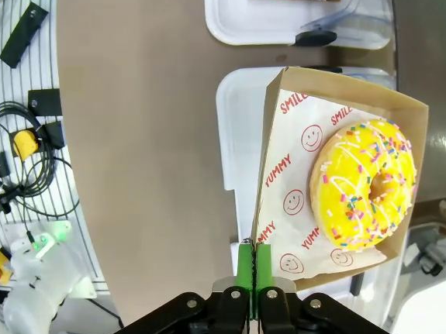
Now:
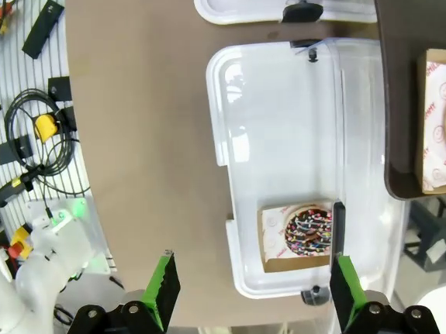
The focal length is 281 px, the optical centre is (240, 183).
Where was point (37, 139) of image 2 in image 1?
[15, 156]
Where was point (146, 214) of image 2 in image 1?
[145, 239]
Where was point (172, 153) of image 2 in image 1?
[175, 176]
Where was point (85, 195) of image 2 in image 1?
[69, 217]
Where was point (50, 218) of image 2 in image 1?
[32, 242]
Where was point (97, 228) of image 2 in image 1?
[81, 252]
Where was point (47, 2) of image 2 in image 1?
[30, 5]
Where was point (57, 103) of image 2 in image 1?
[37, 118]
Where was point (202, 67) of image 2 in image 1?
[212, 89]
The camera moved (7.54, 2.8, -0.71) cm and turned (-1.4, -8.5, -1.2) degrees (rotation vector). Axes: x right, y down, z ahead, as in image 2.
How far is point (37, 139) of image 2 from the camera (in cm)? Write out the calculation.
Same point in image 1: (15, 156)
Lens distortion: too large to triangulate
Depth ≈ 58.1 cm
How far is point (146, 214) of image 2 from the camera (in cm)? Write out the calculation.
Same point in image 1: (145, 239)
Lens distortion: too large to triangulate
Depth ≈ 49.7 cm
